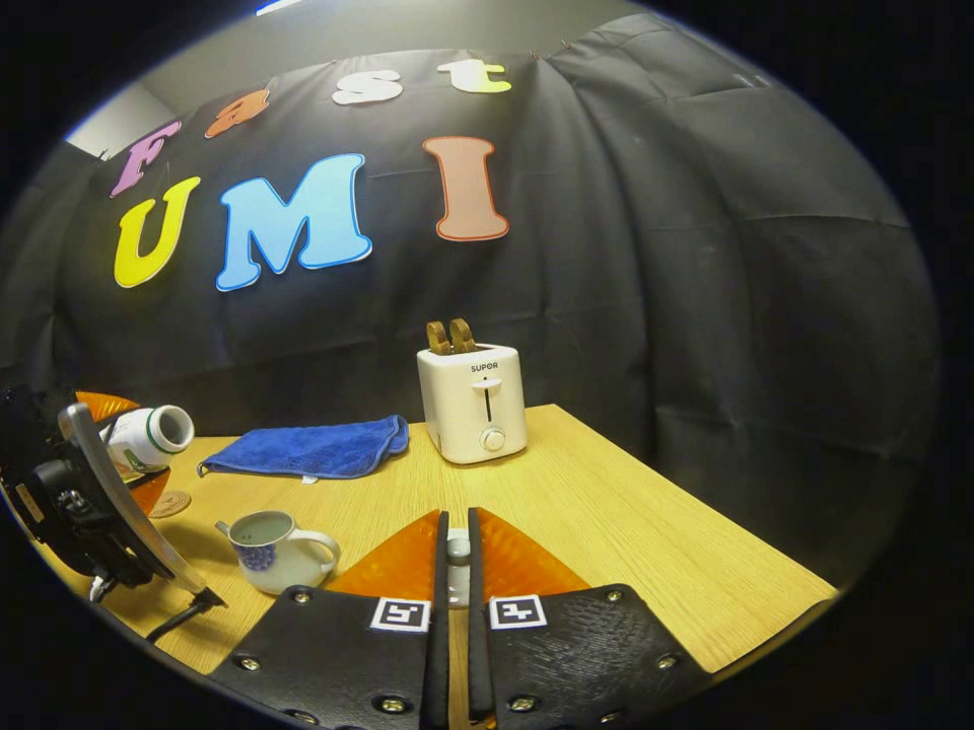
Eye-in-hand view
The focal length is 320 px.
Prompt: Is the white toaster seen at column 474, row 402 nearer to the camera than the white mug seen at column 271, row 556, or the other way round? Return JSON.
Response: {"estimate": "white mug"}

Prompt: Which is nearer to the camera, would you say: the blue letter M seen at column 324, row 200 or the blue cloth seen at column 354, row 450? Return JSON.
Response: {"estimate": "blue cloth"}

